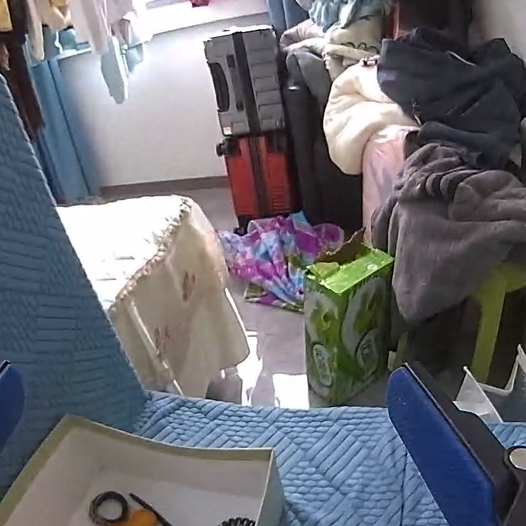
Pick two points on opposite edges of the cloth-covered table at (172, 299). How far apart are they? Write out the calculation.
True size: about 43.9 cm
Edges: (125, 200), (212, 380)
Apparent size = sqrt((212 - 125)^2 + (380 - 200)^2) = 200 px
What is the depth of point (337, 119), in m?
1.221
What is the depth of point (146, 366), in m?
0.676
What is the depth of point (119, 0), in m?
1.337
